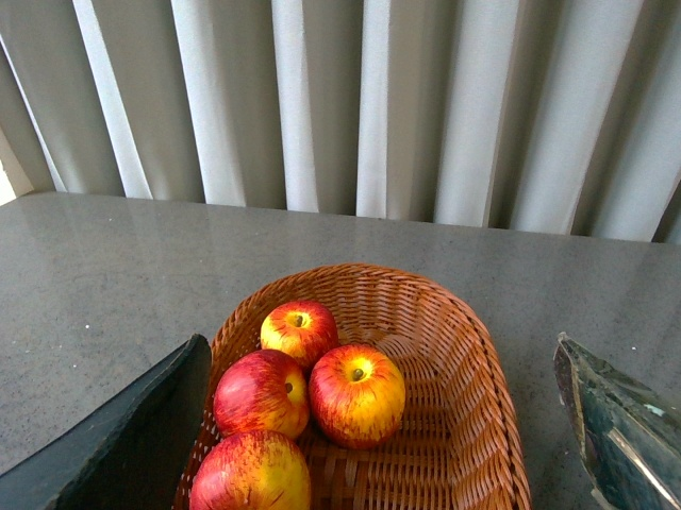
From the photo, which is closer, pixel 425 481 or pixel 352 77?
pixel 425 481

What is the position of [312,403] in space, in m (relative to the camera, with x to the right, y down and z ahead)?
(-0.020, 0.106, 0.315)

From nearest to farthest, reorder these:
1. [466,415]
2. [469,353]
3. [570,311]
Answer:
[466,415], [469,353], [570,311]

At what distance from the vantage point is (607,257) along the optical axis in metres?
0.60

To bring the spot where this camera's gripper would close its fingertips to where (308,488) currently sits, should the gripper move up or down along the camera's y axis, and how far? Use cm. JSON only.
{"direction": "down", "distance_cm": 11.8}

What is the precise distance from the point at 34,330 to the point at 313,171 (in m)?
0.43

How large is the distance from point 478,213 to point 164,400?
0.65 metres

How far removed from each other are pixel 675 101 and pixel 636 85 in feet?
0.17

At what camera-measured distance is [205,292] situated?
0.54 m

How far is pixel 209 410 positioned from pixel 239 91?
48.8cm

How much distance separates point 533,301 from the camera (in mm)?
518

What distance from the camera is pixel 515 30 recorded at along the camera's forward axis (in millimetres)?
518

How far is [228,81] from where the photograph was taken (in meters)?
0.61

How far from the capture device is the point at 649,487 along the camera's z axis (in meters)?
0.07

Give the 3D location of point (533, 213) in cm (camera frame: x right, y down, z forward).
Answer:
(30.5, -7.6, 66.6)

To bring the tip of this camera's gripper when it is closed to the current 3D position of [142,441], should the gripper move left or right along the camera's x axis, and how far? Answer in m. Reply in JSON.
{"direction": "left", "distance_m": 0.042}

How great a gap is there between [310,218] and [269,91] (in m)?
0.21

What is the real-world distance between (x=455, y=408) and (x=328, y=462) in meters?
0.11

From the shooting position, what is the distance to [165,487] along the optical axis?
8.0 cm

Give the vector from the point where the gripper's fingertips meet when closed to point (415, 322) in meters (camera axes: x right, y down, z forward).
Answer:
(0.068, 0.041, 0.329)

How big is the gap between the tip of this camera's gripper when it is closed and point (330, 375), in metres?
0.22

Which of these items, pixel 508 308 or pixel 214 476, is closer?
pixel 214 476

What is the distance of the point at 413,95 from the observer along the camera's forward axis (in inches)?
23.20

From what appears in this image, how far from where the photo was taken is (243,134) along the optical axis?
672 mm

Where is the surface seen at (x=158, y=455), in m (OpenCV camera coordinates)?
(-0.033, 0.035, 0.077)

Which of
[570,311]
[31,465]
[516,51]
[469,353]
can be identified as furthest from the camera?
[516,51]
